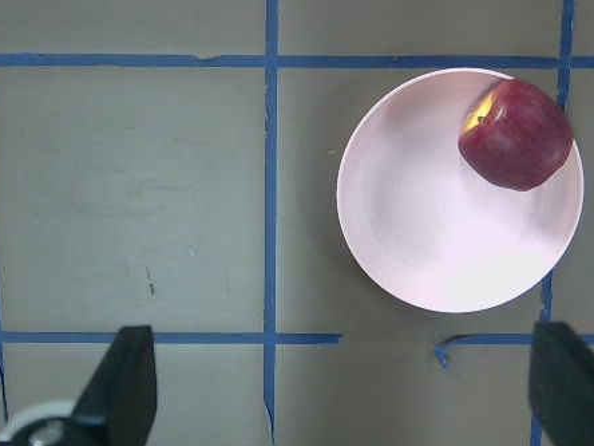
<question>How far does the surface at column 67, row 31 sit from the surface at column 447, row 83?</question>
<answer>12.1 inches.</answer>
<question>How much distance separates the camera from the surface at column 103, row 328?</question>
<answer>21.6 inches.</answer>
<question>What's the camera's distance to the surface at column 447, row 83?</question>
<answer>19.2 inches.</answer>
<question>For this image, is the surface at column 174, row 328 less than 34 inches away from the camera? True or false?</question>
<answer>True.</answer>
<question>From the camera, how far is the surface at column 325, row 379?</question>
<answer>22.0 inches.</answer>
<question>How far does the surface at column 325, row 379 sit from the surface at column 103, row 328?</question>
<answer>7.8 inches.</answer>
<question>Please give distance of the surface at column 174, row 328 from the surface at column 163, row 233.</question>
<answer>3.3 inches.</answer>
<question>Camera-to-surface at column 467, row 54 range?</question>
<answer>19.8 inches.</answer>
